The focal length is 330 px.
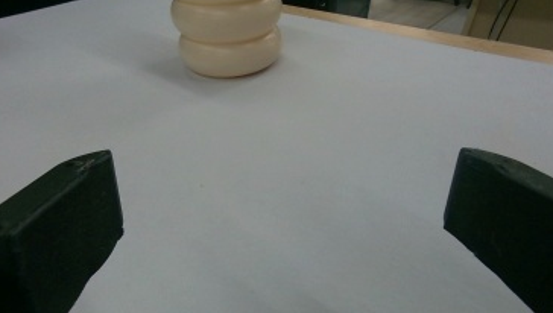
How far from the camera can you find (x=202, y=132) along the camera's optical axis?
9.57 inches

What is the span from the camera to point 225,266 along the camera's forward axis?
15.5 cm

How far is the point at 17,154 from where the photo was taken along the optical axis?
0.746 feet

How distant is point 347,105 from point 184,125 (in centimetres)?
12.9

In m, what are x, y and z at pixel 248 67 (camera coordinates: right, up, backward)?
(-0.026, 0.081, -0.304)

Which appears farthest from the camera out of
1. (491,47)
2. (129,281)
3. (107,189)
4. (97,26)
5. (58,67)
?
(97,26)

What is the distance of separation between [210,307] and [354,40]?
1.091ft

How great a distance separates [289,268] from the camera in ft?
0.505

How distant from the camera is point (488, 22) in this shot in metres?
1.313

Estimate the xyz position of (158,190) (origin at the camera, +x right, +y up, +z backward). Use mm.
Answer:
(-71, -21, -196)

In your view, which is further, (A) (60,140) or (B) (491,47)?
(B) (491,47)

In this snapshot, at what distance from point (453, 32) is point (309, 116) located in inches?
103.22

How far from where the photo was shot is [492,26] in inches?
50.87

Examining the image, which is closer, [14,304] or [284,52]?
[14,304]

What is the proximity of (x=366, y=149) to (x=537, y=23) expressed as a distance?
139.2 centimetres

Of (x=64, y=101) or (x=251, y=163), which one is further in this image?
(x=64, y=101)

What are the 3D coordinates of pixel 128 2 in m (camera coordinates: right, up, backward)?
(-0.249, 0.259, -0.548)

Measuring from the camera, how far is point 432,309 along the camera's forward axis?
0.451 ft

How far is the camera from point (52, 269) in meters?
0.061

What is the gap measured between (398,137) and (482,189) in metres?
0.170

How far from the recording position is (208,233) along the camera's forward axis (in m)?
0.170

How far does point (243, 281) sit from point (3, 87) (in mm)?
325

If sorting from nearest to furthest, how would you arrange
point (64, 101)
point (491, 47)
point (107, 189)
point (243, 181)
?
point (107, 189) → point (243, 181) → point (64, 101) → point (491, 47)
